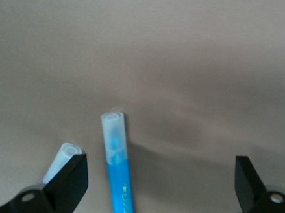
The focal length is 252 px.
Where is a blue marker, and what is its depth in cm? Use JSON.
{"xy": [119, 177], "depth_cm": 18.7}
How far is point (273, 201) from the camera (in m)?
0.10
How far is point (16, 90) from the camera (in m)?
0.18
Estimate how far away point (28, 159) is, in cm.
19.9
